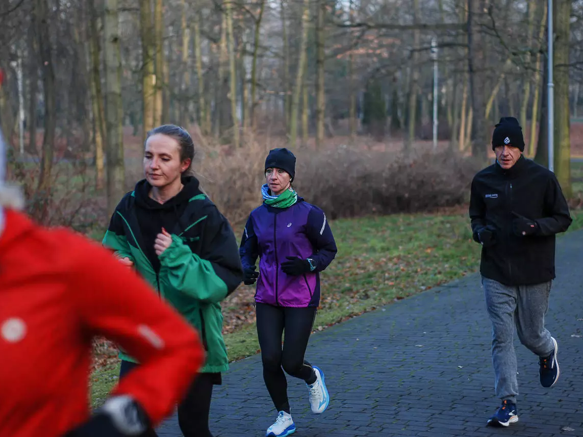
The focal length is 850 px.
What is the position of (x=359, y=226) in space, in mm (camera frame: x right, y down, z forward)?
(1691, 191, 21246)

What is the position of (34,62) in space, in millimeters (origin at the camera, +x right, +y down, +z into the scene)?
(-7688, -4653, 25521)

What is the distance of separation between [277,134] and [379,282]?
8338mm

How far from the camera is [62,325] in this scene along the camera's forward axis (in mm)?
1843

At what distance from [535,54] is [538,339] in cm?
2097

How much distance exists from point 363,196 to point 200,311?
19.8 metres

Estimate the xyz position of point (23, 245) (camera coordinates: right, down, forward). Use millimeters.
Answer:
(-552, 56, 1758)

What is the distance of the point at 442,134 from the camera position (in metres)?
71.0

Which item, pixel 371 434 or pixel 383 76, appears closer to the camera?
pixel 371 434

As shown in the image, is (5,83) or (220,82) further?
(220,82)

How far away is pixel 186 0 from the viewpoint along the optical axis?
32417 mm

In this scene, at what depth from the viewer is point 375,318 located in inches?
402

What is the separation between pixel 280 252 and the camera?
566 centimetres

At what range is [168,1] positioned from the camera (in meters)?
35.0

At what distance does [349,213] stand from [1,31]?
33.3ft

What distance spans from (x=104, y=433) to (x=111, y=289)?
305 mm

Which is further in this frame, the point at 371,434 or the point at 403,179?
the point at 403,179

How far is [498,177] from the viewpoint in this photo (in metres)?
6.09

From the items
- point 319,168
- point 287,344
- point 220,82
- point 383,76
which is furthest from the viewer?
point 220,82

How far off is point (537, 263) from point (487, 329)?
3.49 m

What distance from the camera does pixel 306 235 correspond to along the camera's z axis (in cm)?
573

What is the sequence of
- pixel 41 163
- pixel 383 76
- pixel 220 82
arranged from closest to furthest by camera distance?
pixel 41 163 → pixel 383 76 → pixel 220 82

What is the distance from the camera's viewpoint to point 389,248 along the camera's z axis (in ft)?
55.9
